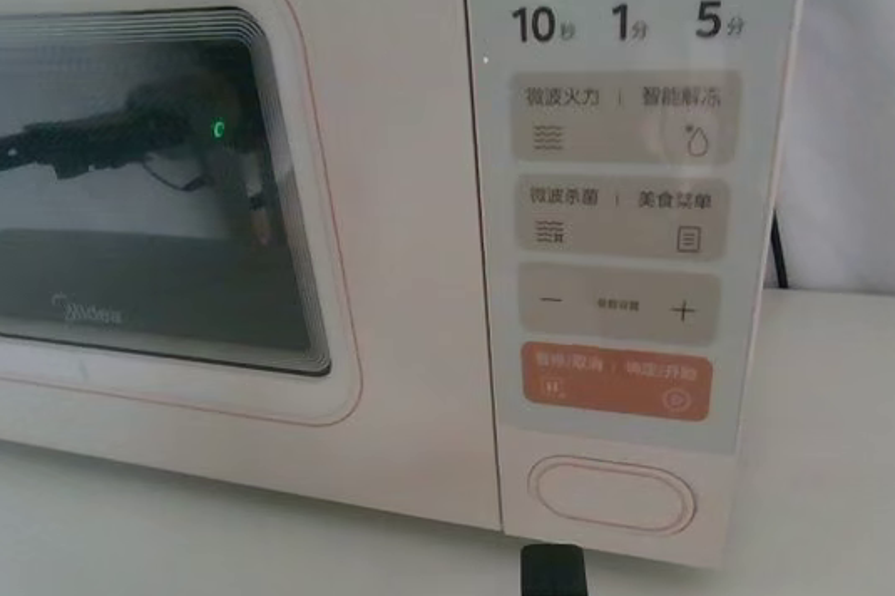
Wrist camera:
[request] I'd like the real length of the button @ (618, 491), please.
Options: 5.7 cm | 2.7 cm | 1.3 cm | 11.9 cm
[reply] 5.7 cm
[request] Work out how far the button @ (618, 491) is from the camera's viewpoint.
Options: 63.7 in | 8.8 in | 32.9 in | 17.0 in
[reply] 8.8 in
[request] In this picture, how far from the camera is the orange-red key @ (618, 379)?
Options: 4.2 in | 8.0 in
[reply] 8.0 in
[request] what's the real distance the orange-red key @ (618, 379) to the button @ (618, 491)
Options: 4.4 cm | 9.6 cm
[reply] 4.4 cm
